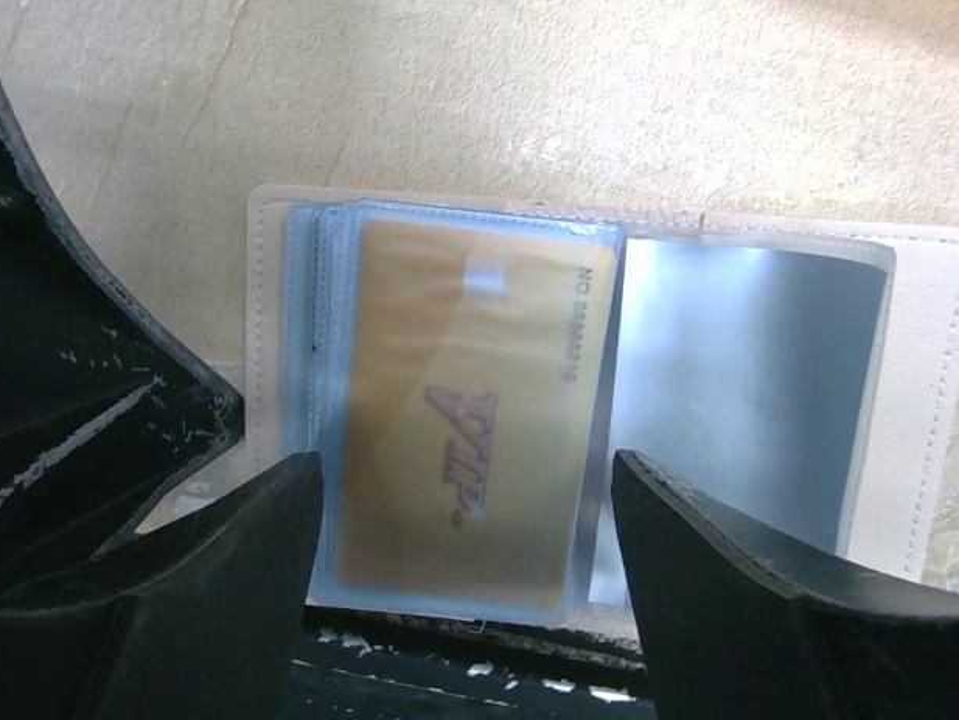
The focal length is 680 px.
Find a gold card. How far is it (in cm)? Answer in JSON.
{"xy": [482, 304], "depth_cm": 14.4}
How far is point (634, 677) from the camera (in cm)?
17.4
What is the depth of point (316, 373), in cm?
15.0
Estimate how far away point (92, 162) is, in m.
0.154
